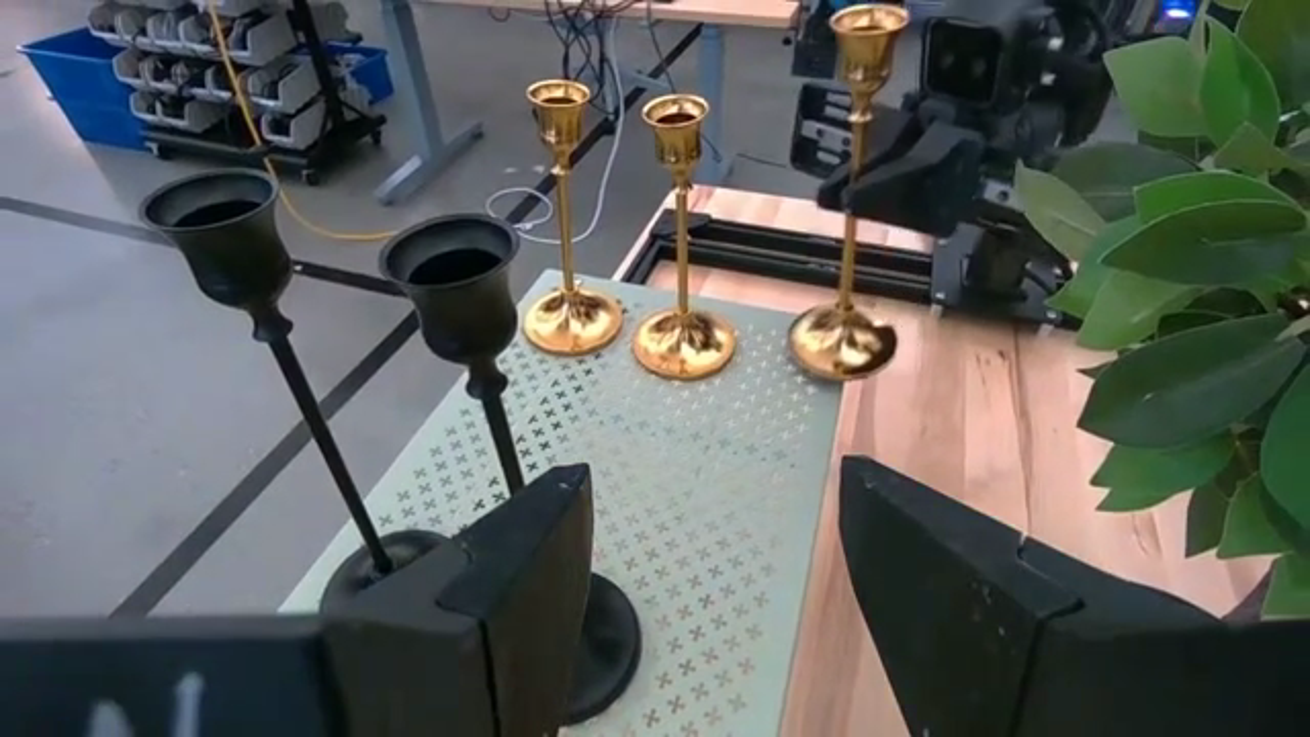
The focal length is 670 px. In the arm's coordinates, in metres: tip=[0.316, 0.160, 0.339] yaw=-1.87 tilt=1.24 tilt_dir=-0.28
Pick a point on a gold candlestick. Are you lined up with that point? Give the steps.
Gold candlestick: at (840, 340)
Going straight down, the gripper lands: below the picture
Error right in the picture ≈ 0.091 m
Error up in the picture ≈ 0.257 m
Picture right, in the arm's axes = (cos(yaw), sin(yaw)) = (cos(-1.87), sin(-1.87)) = (-0.295, -0.956)
Picture up, in the arm's axes = (-sin(yaw), cos(yaw)) = (0.956, -0.295)
Move = error right · picture right + error up · picture up = 0.091 · (-0.295, -0.956) + 0.257 · (0.956, -0.295) = (0.219, -0.163) m
New position = tip + move = (0.316, 0.160) + (0.219, -0.163) = (0.535, -0.003) m
Distance to move = √(0.219² + (-0.163)²) = 0.273 m
Lined up (within 0.02 m)? 0.273 ≥ 0.02, so no
